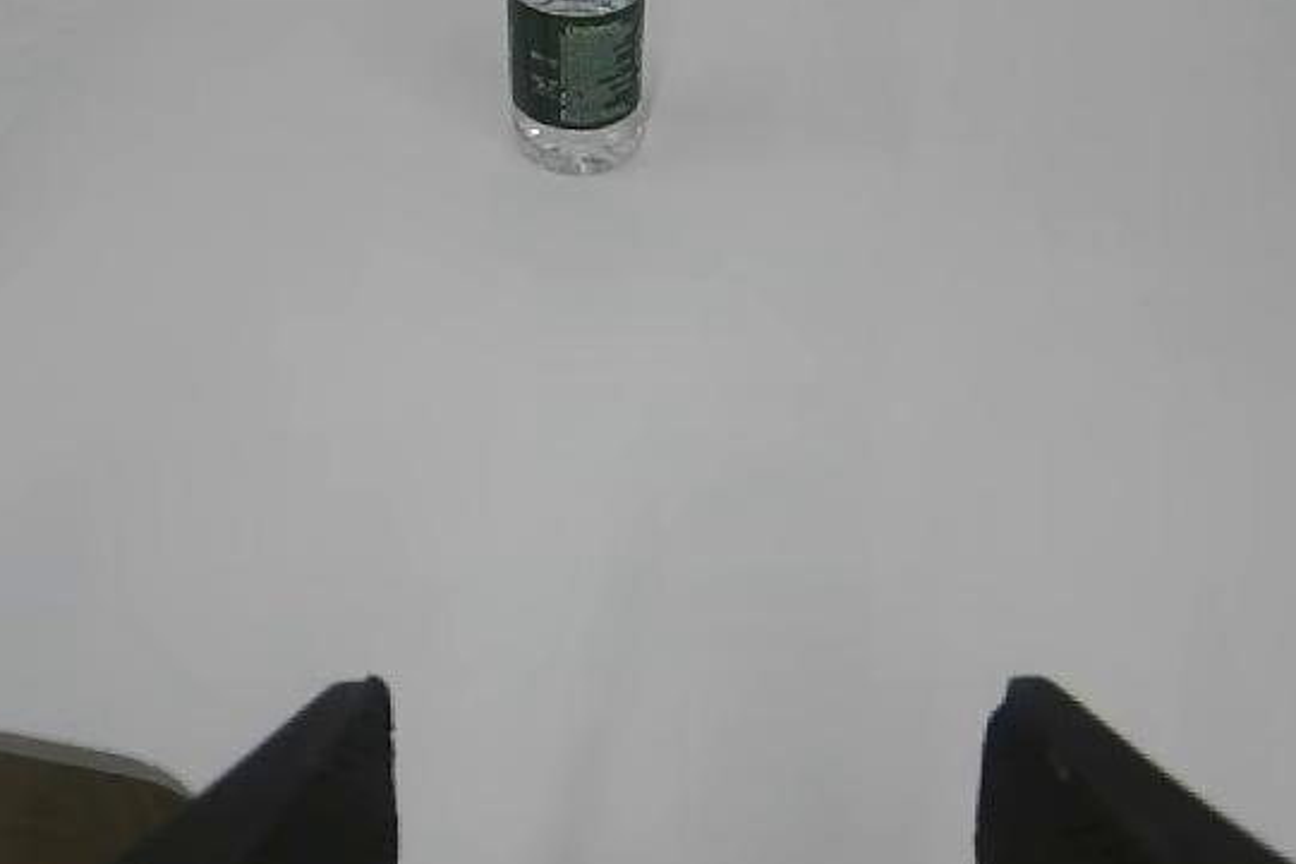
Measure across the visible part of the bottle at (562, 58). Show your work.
Real size ≈ 5.5 cm
Edge pixels: (511, 58), (640, 58)
Size in pixels = 640 − 511 = 129 px
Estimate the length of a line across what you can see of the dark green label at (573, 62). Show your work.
Real size ≈ 5.5 cm
Edge pixels: (510, 61), (639, 64)
Size in pixels = √((639 − 510)² + (64 − 61)²) = 129 px
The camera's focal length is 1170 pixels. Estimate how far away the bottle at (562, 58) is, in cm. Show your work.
Distance = focal length × real size / size in pixels = 1170 × 5.5 / 129 = 49.9 cm
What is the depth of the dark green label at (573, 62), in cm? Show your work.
Distance = focal length × real size / size in pixels = 1170 × 5.5 / 129 = 49.9 cm
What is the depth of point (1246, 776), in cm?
37.2
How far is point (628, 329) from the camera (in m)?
0.477
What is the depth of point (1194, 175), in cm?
56.8
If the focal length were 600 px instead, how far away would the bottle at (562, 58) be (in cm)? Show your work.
Distance = focal length × real size / size in pixels = 600 × 5.5 / 129 = 25.6 cm
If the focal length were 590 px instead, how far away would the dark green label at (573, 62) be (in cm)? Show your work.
Distance = focal length × real size / size in pixels = 590 × 5.5 / 129 = 25.2 cm
